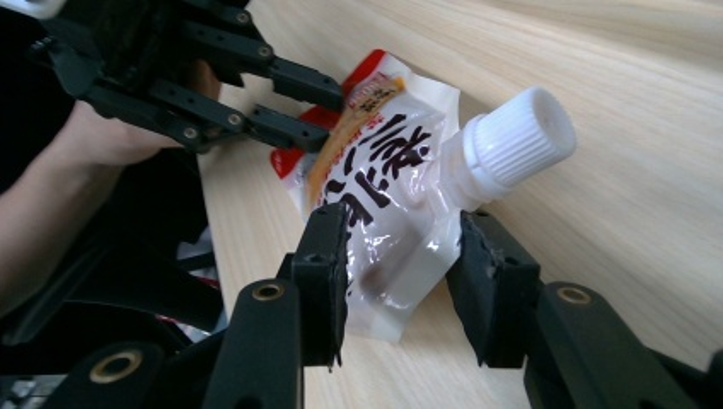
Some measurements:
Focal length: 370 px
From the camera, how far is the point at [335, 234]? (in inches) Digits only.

3.3

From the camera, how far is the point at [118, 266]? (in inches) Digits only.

16.6

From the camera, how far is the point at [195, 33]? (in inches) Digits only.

7.8

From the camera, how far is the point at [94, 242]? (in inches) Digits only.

13.7

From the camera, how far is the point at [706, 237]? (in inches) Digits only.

3.6

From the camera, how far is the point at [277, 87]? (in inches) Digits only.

8.0

